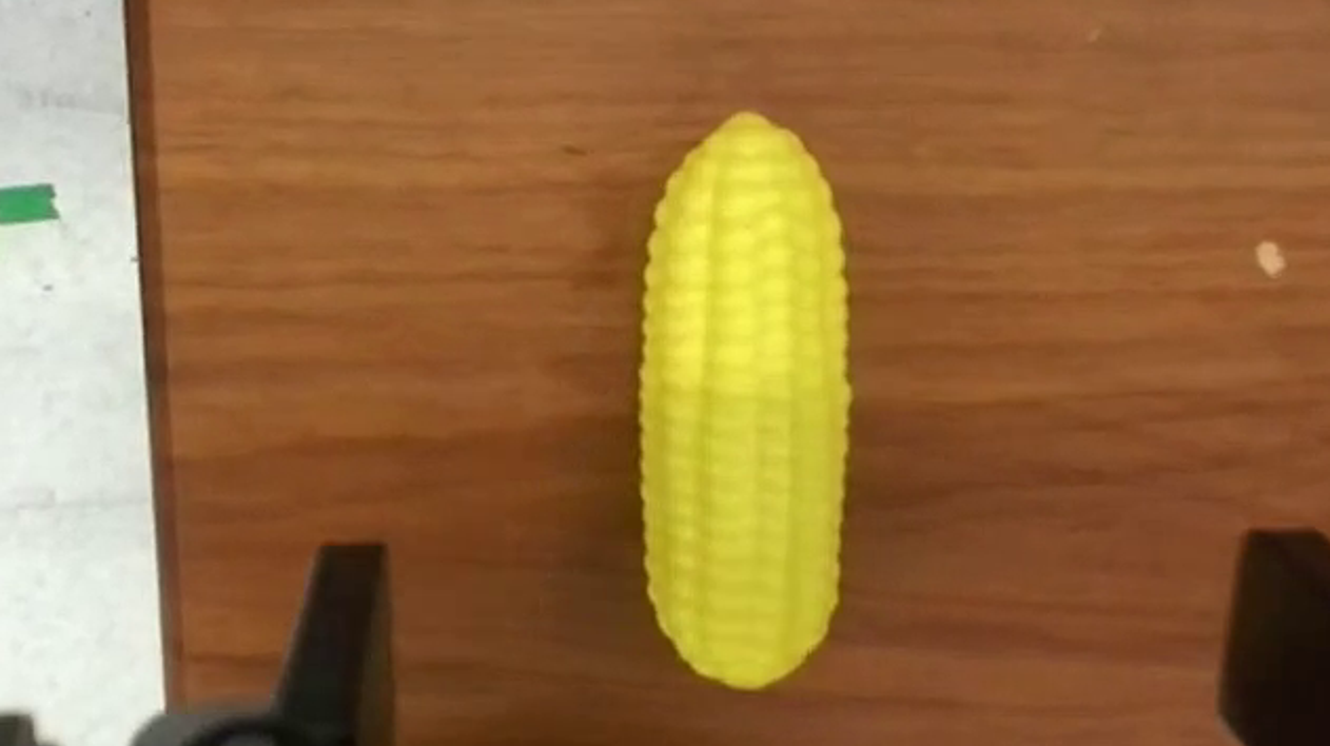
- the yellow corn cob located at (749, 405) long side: 3.5 inches
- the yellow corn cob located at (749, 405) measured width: 1.3 inches
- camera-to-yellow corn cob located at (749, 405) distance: 8.9 inches
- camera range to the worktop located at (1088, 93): 10.2 inches
